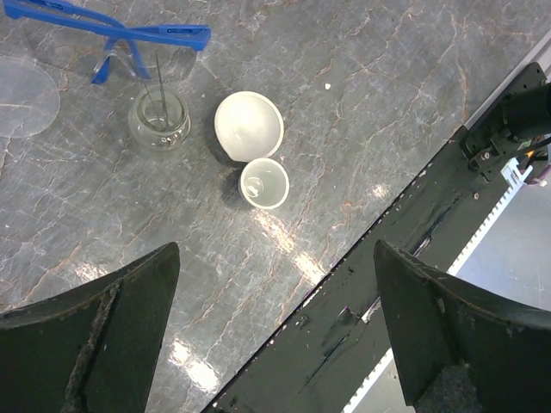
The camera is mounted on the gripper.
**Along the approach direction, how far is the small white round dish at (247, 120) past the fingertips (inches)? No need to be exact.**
To be level with the small white round dish at (247, 120), the gripper must still advance 7 inches.

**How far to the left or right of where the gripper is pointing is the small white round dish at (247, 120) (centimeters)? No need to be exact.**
The left/right displacement of the small white round dish at (247, 120) relative to the tool tip is 3 centimeters to the left.

